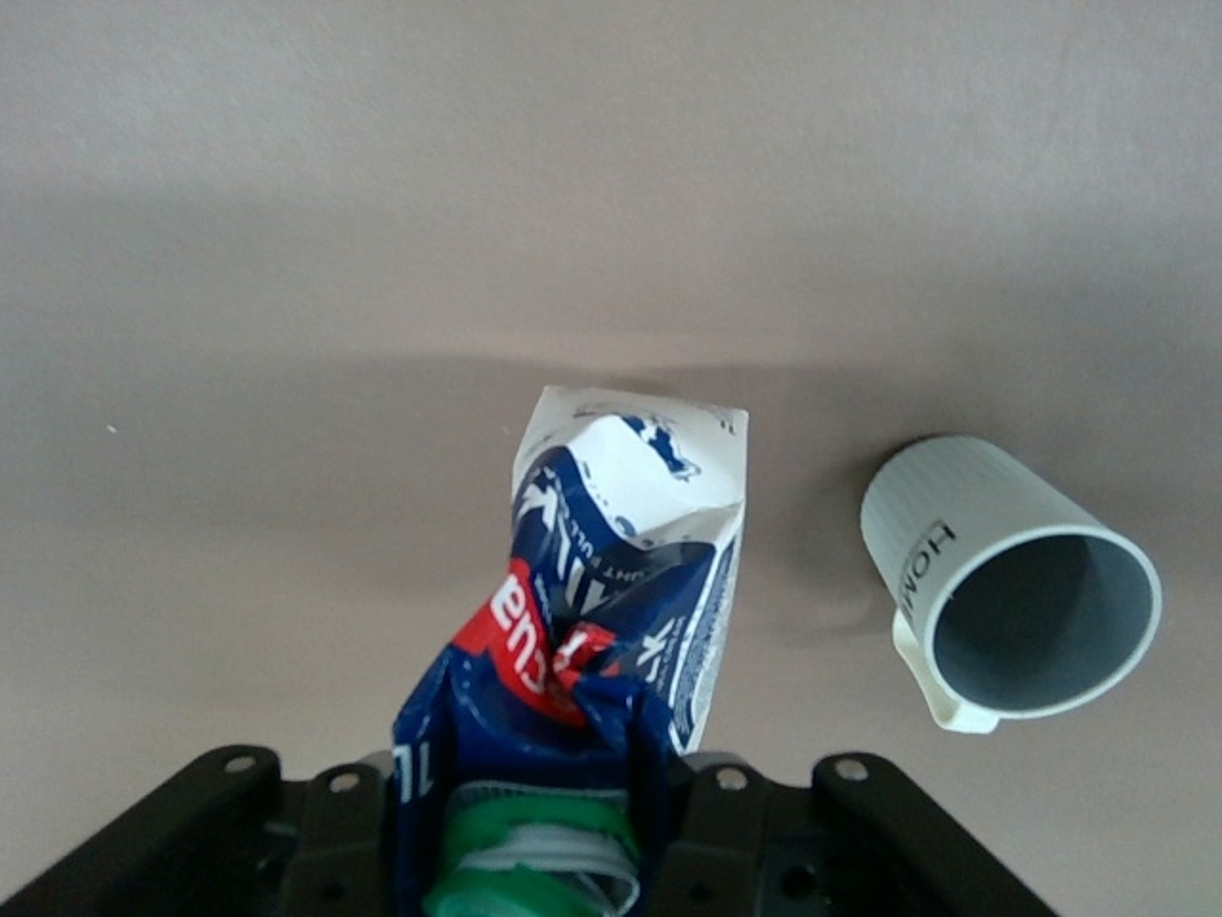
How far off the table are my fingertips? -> around 0.193 m
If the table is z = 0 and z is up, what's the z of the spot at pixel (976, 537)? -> around 0.086 m
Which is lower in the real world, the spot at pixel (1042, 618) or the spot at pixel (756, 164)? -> the spot at pixel (756, 164)
